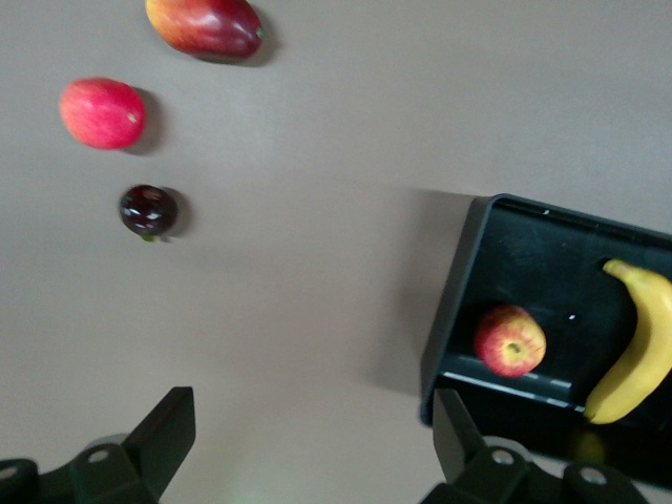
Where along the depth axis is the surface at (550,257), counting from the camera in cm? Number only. 45.9
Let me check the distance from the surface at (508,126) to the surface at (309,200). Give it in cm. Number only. 23.1
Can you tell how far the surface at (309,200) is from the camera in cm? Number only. 47.1
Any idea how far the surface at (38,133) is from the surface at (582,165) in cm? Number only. 63.0
